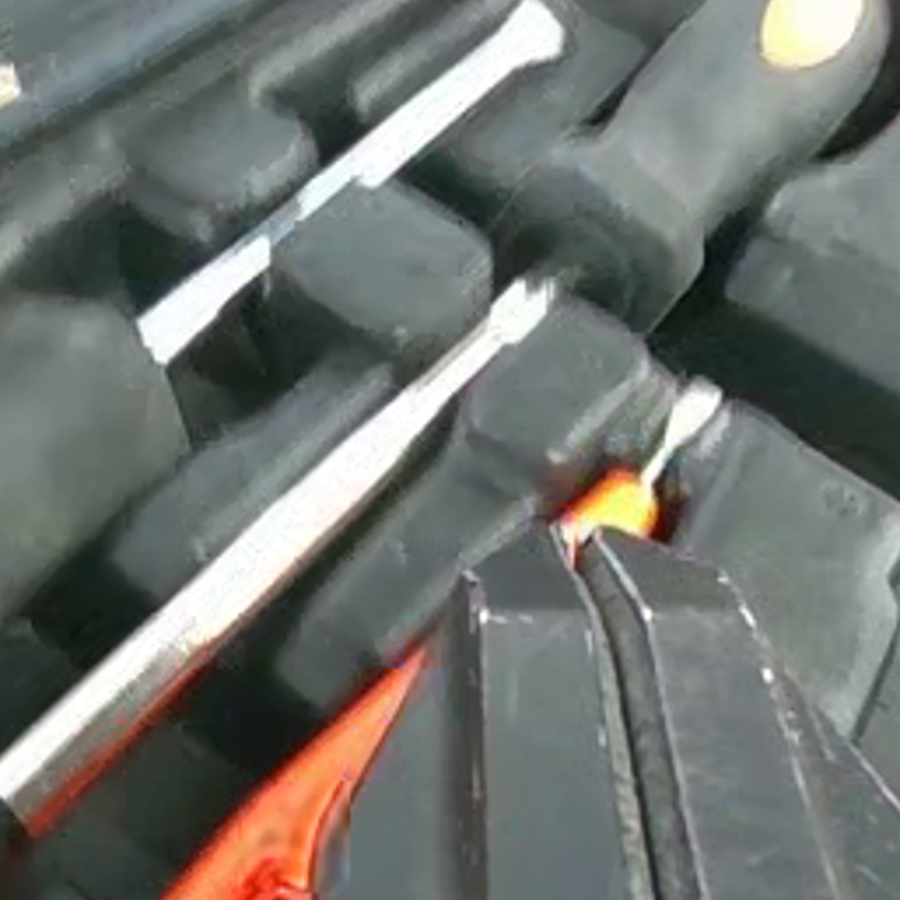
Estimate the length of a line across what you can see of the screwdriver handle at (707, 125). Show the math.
Physical span ≈ 2.0 cm
Edge pixels: (650, 68), (766, 185)
Apparent span = √((766 - 650)² + (185 - 68)²) = 165 px
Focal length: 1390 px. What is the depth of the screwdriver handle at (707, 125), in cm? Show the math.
Distance = focal length · physical span / apparent span = 1390 · 2.0 / 165 = 16.8 cm
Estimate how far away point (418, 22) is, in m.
0.170
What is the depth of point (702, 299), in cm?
15.7
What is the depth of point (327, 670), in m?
0.110
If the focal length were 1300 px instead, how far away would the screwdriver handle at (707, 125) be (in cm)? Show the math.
Distance = focal length · physical span / apparent span = 1300 · 2.0 / 165 = 15.8 cm
